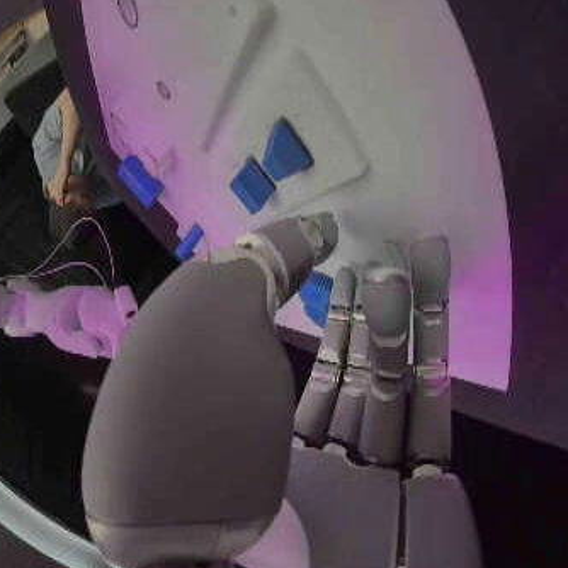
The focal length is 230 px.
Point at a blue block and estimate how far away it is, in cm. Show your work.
Position in the image: (286, 153)
Endpoints: (270, 135), (295, 172)
Span in pixels = sqrt((295 - 270)^2 + (172 - 135)^2) = 45 px
Physical span ≈ 1.8 cm
Distance = focal length * physical span / span in pixels = 230 * 1.8 / 45 = 9.2 cm
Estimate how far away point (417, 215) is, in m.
0.095
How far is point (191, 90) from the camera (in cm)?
10.9
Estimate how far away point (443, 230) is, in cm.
8.9
